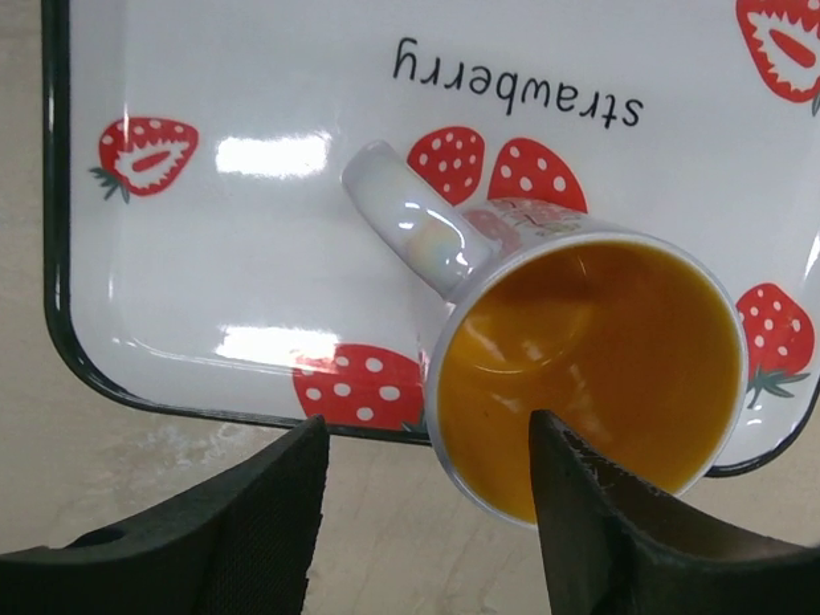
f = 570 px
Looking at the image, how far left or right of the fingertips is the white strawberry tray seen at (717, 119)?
right 0.121 meters
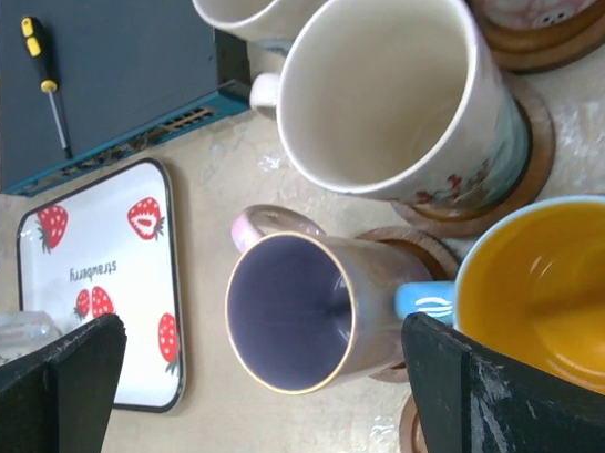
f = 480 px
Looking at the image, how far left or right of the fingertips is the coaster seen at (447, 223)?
right 0.119 meters
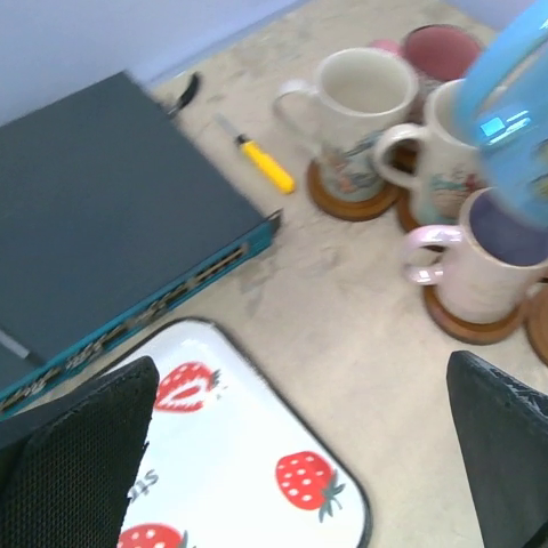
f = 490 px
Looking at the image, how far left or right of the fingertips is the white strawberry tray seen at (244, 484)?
left 0.066 meters
